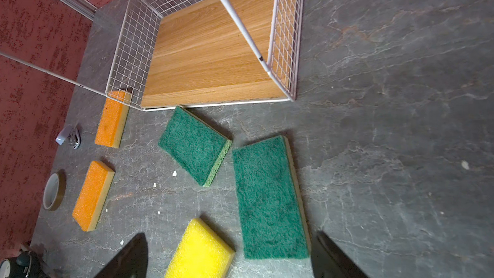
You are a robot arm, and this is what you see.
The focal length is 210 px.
If the yellow sponge at (202, 259) and the orange sponge at (113, 118) swapped places, would the yellow sponge at (202, 259) look bigger to the camera afterward?
No.
Which side of the orange sponge at (113, 118), left or right from the camera's view, is nearer to the dark green sponge at (276, 237) for a hand to reach in?
Right.
To pan the camera from the orange sponge at (113, 118) toward the dark green sponge at (276, 237), which way should it turn, left or right?
Right.
Suppose the orange sponge at (113, 118) were placed in the yellow sponge at (202, 259)'s spot. Would it appear larger in the camera image than it does now?
Yes.
